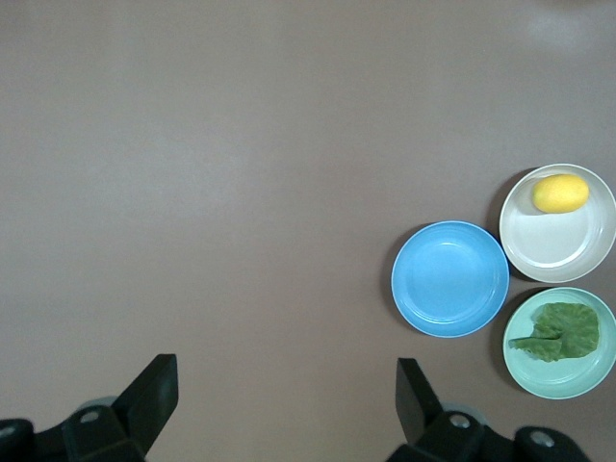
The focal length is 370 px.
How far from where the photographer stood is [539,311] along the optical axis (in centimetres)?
62.4

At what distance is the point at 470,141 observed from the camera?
2.035ft

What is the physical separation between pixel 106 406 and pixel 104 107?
2.076 ft

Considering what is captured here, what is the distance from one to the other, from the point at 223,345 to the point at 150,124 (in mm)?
393

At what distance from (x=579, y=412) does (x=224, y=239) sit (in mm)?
691

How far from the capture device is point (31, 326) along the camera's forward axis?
25.38 inches

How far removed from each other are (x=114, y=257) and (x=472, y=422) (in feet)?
2.149

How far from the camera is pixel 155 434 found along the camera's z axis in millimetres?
130

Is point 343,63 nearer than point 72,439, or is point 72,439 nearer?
point 72,439

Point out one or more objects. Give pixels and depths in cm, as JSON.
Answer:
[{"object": "blue plate", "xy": [449, 279], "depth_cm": 63.2}, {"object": "cream plate", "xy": [554, 246], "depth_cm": 62.5}, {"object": "yellow lemon", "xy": [559, 192], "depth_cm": 56.5}, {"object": "dark green lettuce", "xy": [558, 332], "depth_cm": 61.5}, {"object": "mint plate", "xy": [549, 385], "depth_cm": 62.6}]

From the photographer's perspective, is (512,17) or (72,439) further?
(512,17)

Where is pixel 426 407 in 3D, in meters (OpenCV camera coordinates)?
(0.036, 0.053, 0.115)

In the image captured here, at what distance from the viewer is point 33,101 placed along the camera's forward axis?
2.009 feet

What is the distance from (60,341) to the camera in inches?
25.48

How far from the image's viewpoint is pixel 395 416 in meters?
0.657

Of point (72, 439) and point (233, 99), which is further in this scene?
point (233, 99)

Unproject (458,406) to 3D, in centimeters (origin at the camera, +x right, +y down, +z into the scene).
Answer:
(26.1, 30.3, 65.4)

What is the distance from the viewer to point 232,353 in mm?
650
